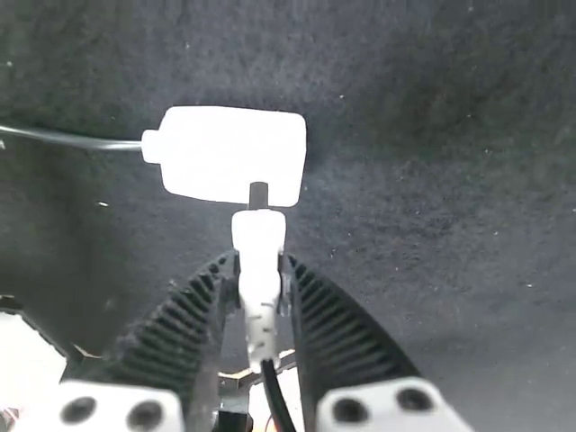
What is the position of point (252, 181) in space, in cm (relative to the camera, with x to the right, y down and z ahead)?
(-1.1, -1.0, 14.2)

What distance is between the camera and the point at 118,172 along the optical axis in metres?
0.162

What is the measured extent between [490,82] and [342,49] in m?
0.051

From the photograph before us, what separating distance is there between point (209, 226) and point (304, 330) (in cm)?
9.5

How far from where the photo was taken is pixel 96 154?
157mm

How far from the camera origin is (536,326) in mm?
232

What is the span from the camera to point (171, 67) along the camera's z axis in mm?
135

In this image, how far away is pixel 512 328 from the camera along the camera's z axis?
0.763 feet

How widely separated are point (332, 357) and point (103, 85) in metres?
0.115

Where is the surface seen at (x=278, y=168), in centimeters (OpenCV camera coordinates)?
(-0.2, -1.4, 13.9)

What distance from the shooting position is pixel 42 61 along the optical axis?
0.134 meters

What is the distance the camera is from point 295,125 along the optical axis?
0.139 m

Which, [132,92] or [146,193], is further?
[146,193]

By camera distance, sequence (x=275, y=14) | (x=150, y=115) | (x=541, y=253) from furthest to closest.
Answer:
(x=541, y=253)
(x=150, y=115)
(x=275, y=14)

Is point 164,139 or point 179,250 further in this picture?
point 179,250

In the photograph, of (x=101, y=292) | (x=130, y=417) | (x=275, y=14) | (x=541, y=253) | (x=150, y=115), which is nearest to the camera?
(x=130, y=417)

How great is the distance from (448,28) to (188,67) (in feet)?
0.271

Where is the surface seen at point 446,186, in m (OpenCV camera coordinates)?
(0.066, -0.010, 0.166)

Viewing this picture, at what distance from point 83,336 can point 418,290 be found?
0.192 m

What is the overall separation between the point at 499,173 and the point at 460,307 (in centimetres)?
9.0

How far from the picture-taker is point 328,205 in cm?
17.3

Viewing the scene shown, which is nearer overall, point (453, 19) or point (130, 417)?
point (130, 417)

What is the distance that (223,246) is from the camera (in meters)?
0.190
